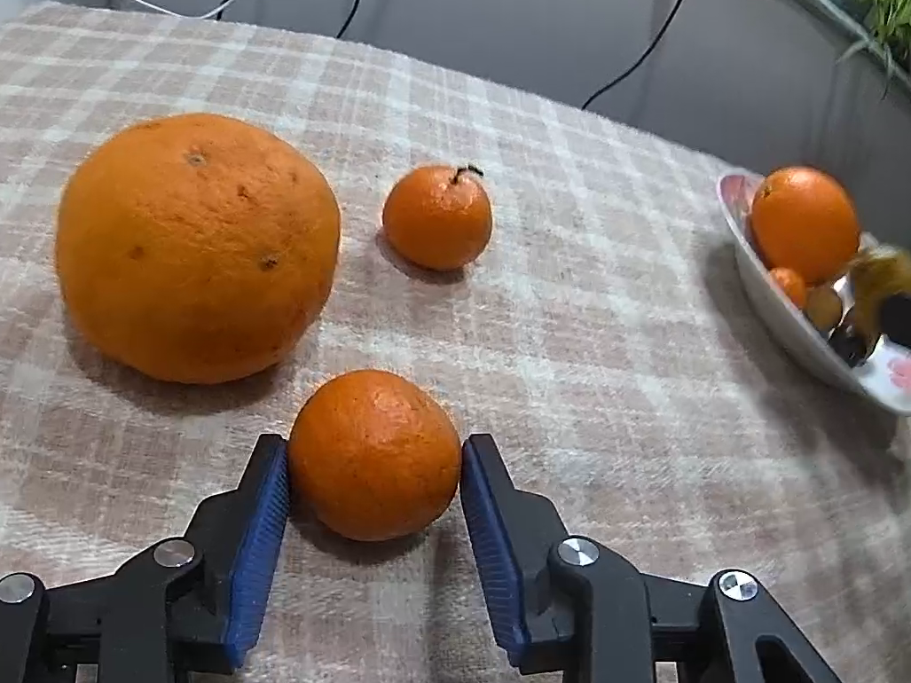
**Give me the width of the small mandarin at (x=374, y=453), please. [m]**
0.036 metres

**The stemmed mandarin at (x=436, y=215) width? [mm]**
38 millimetres

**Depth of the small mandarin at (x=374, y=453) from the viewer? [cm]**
10.3 centimetres

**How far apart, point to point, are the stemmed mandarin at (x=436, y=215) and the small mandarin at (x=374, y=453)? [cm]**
9.3 centimetres

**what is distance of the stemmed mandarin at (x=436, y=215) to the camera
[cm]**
17.2 centimetres

